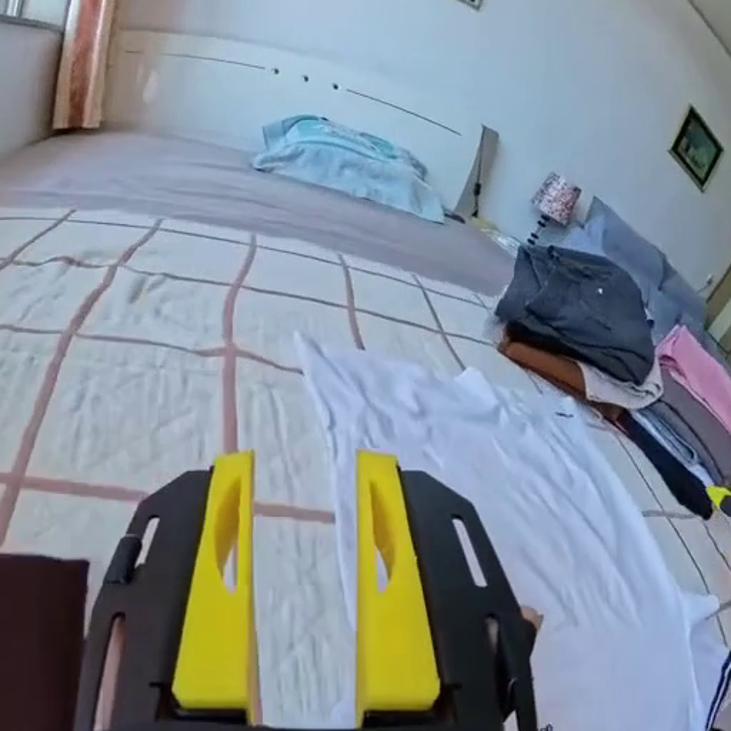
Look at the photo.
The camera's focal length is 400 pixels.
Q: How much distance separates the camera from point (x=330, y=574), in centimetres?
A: 28.4 centimetres
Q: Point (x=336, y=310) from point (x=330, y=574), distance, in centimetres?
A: 45.7 centimetres
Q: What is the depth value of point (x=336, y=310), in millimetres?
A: 664 millimetres
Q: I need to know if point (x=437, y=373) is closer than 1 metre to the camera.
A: Yes
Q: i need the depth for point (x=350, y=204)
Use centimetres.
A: 144.8 centimetres
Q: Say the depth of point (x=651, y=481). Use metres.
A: 0.697 metres
